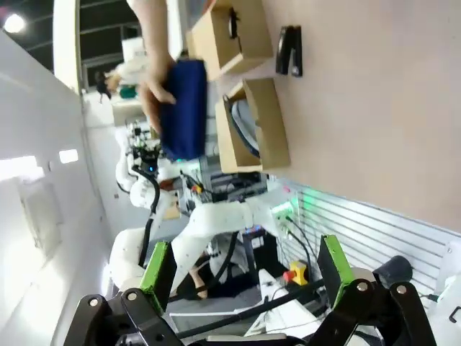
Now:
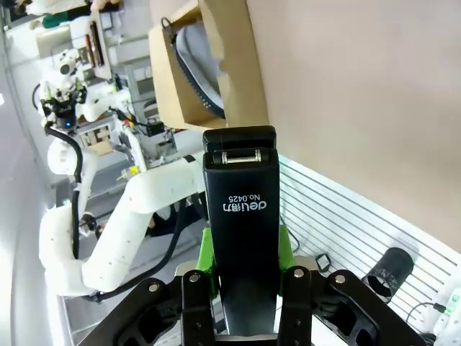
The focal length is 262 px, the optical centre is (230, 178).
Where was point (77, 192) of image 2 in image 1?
[151, 220]
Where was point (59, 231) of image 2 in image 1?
[131, 245]
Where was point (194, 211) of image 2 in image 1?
[249, 279]
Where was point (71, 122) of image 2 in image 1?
[153, 167]
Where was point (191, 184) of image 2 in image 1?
[241, 219]
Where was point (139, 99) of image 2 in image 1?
[207, 169]
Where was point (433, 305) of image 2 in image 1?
[427, 295]
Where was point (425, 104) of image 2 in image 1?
[360, 121]
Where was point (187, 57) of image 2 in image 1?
[238, 120]
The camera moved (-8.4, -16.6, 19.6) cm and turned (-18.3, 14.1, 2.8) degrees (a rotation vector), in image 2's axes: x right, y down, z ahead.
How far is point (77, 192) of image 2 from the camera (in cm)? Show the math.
Same point in image 1: (151, 220)
Lens distortion: too large to triangulate
Estimated depth ≈ 73.0 cm
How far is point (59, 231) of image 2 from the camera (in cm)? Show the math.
Same point in image 1: (131, 245)
Lens distortion: too large to triangulate
Estimated depth ≈ 65.2 cm
